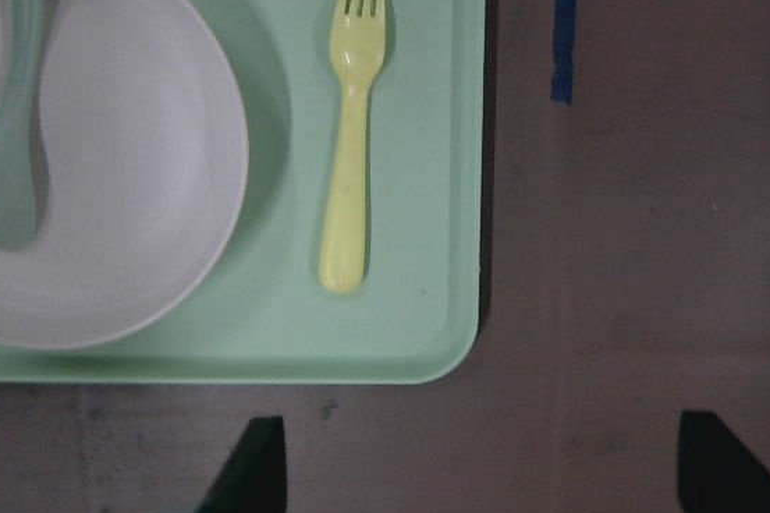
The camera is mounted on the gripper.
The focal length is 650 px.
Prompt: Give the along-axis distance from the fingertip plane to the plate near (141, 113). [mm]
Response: 159 millimetres.

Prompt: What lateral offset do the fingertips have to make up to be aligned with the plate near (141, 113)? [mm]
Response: Left: 153 millimetres.

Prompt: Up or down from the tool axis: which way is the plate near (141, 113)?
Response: Up.

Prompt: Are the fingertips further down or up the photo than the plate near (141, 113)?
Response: Down.

